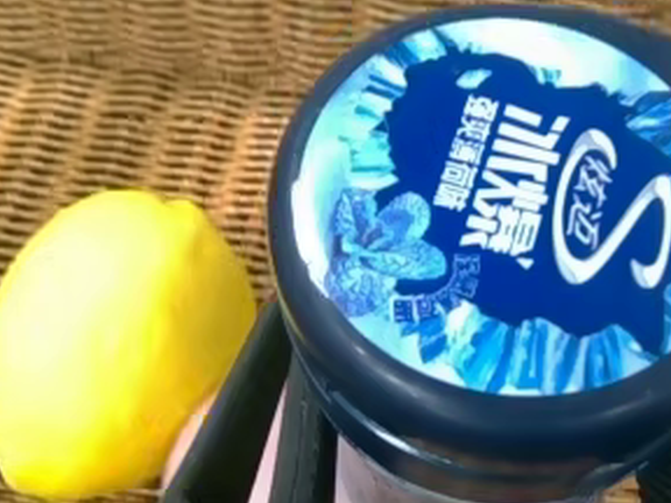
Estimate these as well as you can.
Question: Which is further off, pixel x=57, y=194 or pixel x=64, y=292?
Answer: pixel x=57, y=194

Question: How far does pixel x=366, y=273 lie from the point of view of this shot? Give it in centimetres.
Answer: 6.3

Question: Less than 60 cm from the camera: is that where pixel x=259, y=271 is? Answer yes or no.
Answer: Yes.

